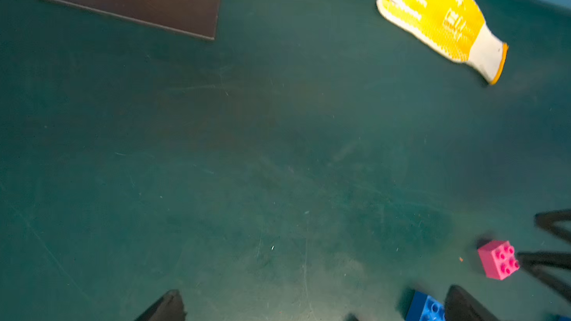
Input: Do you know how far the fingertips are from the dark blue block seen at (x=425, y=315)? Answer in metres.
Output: About 0.225 m.
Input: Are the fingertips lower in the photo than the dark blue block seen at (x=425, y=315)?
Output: No.
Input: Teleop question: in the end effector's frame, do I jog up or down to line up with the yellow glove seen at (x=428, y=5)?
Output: Up.
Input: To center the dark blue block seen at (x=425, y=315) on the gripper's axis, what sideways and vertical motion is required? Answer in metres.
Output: 0.109 m to the right; 0.174 m down.
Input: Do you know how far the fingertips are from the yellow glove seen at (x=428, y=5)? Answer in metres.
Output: About 0.375 m.
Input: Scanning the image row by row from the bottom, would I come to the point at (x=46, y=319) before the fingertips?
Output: Yes.
